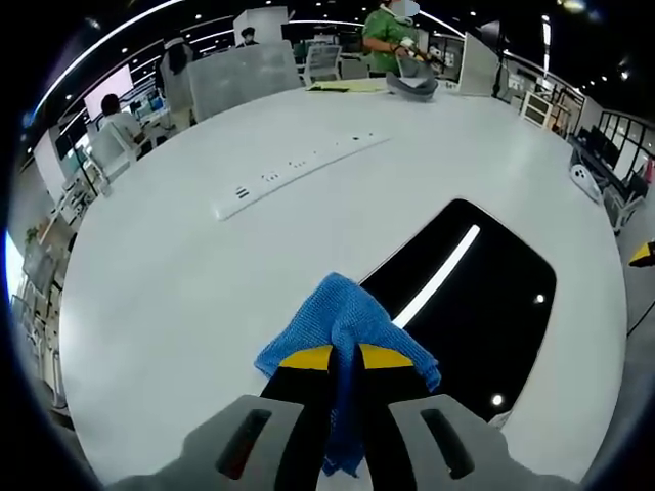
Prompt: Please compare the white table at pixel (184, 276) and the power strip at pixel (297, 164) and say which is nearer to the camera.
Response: The white table.

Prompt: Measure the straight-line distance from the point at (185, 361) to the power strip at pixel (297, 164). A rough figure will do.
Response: Around 27 centimetres.

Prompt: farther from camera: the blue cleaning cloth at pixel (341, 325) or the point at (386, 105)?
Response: The point at (386, 105).

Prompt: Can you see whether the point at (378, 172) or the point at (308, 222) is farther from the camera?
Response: The point at (378, 172).

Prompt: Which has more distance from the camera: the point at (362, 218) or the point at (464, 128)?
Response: The point at (464, 128).

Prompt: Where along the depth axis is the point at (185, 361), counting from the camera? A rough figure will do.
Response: Around 13 centimetres.

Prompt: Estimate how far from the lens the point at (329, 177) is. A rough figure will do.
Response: Around 26 centimetres.

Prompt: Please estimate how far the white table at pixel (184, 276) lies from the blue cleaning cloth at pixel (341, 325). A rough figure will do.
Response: Around 17 centimetres.

